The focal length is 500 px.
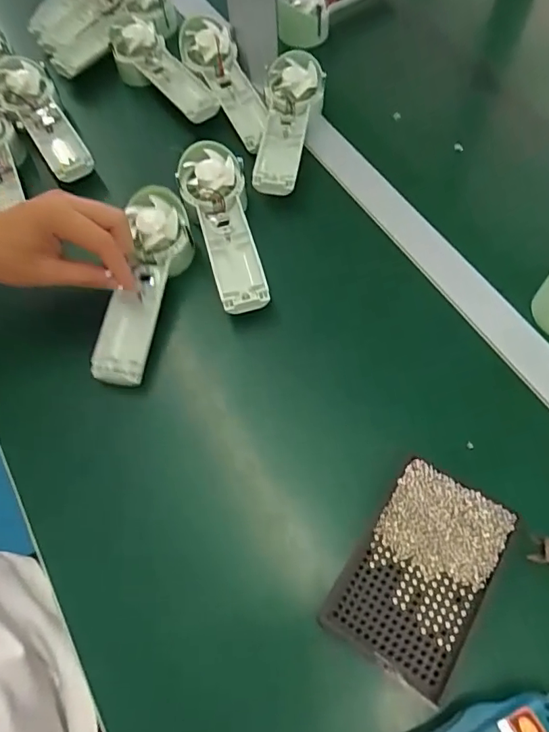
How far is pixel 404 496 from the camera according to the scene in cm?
35.8

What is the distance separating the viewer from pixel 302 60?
558 millimetres

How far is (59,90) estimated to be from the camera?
64.8 centimetres

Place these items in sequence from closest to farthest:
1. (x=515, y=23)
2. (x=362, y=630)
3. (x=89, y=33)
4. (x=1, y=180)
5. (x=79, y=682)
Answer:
(x=362, y=630) < (x=79, y=682) < (x=1, y=180) < (x=89, y=33) < (x=515, y=23)

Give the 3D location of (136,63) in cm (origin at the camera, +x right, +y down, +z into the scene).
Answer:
(-16.7, -36.4, 60.4)

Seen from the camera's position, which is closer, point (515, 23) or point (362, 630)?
point (362, 630)

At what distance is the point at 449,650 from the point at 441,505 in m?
0.09

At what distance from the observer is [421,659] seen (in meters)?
0.32

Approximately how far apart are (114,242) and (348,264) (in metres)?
0.27

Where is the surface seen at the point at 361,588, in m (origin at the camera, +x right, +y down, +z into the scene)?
(0.060, 0.153, 0.345)

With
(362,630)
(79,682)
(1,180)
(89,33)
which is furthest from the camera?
(89,33)

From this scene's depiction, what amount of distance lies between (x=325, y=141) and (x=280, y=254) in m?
0.13

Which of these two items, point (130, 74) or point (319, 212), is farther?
point (130, 74)

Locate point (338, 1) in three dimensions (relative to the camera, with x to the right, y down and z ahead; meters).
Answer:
(0.079, -0.449, 0.619)

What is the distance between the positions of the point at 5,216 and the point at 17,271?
0.04m

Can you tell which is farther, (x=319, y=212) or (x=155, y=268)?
(x=319, y=212)

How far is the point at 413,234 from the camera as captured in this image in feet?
1.88

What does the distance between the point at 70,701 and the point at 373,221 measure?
0.54 meters

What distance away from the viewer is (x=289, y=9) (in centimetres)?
60.8

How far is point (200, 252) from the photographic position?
55.3cm

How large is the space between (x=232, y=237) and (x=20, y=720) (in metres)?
0.43

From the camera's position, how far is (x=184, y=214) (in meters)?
0.50

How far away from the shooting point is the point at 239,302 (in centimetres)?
43.4
